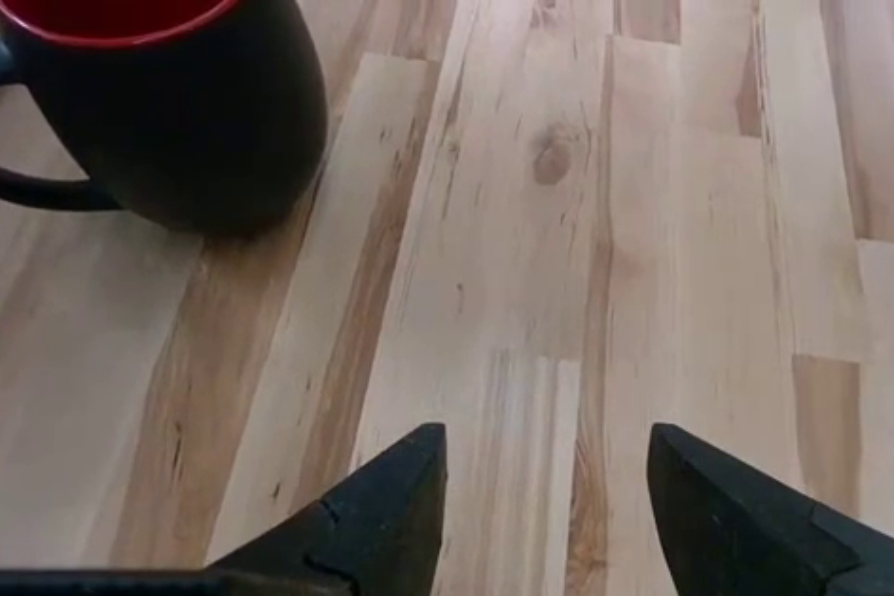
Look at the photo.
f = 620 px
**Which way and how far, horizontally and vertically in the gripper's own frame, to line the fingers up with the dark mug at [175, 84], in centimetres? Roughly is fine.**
left 12 cm, up 7 cm

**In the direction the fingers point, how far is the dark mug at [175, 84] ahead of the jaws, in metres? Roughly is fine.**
approximately 0.12 m

